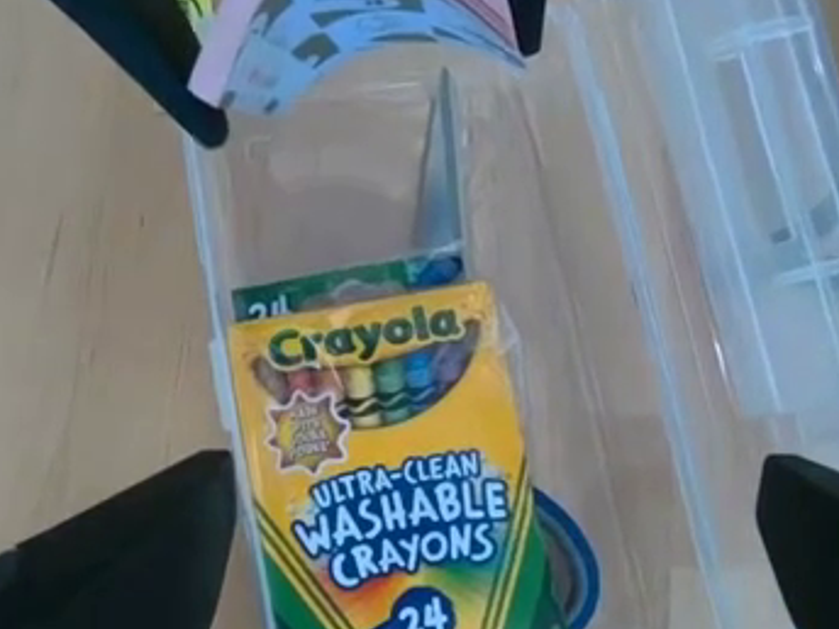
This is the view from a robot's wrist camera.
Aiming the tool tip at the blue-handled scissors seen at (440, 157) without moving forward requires 2 millimetres left and 29 millimetres up.
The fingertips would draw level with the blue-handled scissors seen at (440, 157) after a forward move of 182 millimetres.
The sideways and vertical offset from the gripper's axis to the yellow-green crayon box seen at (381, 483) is 19 millimetres left and 42 millimetres down.
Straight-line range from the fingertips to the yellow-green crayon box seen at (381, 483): 94 millimetres.
